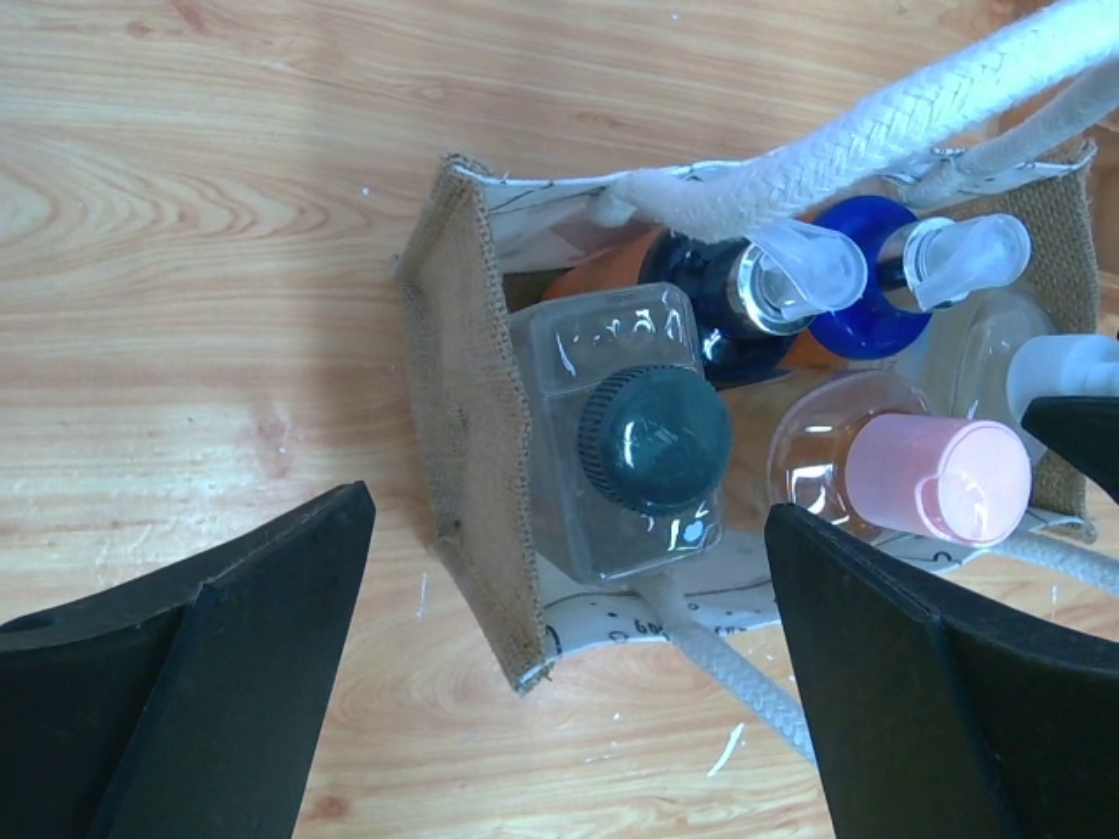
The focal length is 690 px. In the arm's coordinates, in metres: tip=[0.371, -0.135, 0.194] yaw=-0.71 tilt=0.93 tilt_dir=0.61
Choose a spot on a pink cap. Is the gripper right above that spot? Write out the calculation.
Pink cap: at (927, 476)
Spot straight below the gripper: (535, 499)
Offset right in the picture ~ 0.080 m
Offset up in the picture ~ 0.010 m
Picture right, in the arm's axes = (cos(yaw), sin(yaw)) = (cos(-0.71), sin(-0.71)) = (0.758, -0.652)
Picture up, in the arm's axes = (-sin(yaw), cos(yaw)) = (0.652, 0.758)
Move = offset right * picture right + offset up * picture up = 0.080 * (0.758, -0.652) + 0.010 * (0.652, 0.758) = (0.067, -0.045) m
Target = tip + move = (0.371, -0.135) + (0.067, -0.045) = (0.438, -0.180) m
Length of the move = sqrt(0.067**2 + (-0.045)**2) = 0.081 m
Lined up (within 0.02 m)? 0.081 >= 0.02, so no
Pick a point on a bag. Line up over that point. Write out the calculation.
Bag: at (712, 200)
Spot straight below the gripper: (535, 499)
Offset right in the picture ~ 0.014 m
Offset up in the picture ~ 0.059 m
Picture right, in the arm's axes = (cos(yaw), sin(yaw)) = (cos(-0.71), sin(-0.71)) = (0.758, -0.652)
Picture up, in the arm's axes = (-sin(yaw), cos(yaw)) = (0.652, 0.758)
Move = offset right * picture right + offset up * picture up = 0.014 * (0.758, -0.652) + 0.059 * (0.652, 0.758) = (0.049, 0.036) m
Target = tip + move = (0.371, -0.135) + (0.049, 0.036) = (0.420, -0.099) m
Length of the move = sqrt(0.049**2 + 0.036**2) = 0.061 m
Lined up before moving (within 0.02 m)? 0.061 >= 0.02, so no
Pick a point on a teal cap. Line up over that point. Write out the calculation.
Teal cap: at (654, 423)
Spot straight below the gripper: (535, 499)
Offset right in the picture ~ 0.019 m
Offset up in the picture ~ 0.019 m
Picture right, in the arm's axes = (cos(yaw), sin(yaw)) = (cos(-0.71), sin(-0.71)) = (0.758, -0.652)
Picture up, in the arm's axes = (-sin(yaw), cos(yaw)) = (0.652, 0.758)
Move = offset right * picture right + offset up * picture up = 0.019 * (0.758, -0.652) + 0.019 * (0.652, 0.758) = (0.027, 0.002) m
Target = tip + move = (0.371, -0.135) + (0.027, 0.002) = (0.398, -0.133) m
Length of the move = sqrt(0.027**2 + 0.002**2) = 0.027 m
Lined up before moving (within 0.02 m)? 0.027 >= 0.02, so no
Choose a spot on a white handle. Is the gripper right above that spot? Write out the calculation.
White handle: at (1070, 35)
Spot straight below the gripper: (535, 499)
Offset right in the picture ~ 0.048 m
Offset up in the picture ~ 0.074 m
Picture right, in the arm's axes = (cos(yaw), sin(yaw)) = (cos(-0.71), sin(-0.71)) = (0.758, -0.652)
Picture up, in the arm's axes = (-sin(yaw), cos(yaw)) = (0.652, 0.758)
Move = offset right * picture right + offset up * picture up = 0.048 * (0.758, -0.652) + 0.074 * (0.652, 0.758) = (0.085, 0.025) m
Target = tip + move = (0.371, -0.135) + (0.085, 0.025) = (0.456, -0.110) m
Length of the move = sqrt(0.085**2 + 0.025**2) = 0.089 m
Lined up (within 0.02 m)? 0.089 >= 0.02, so no
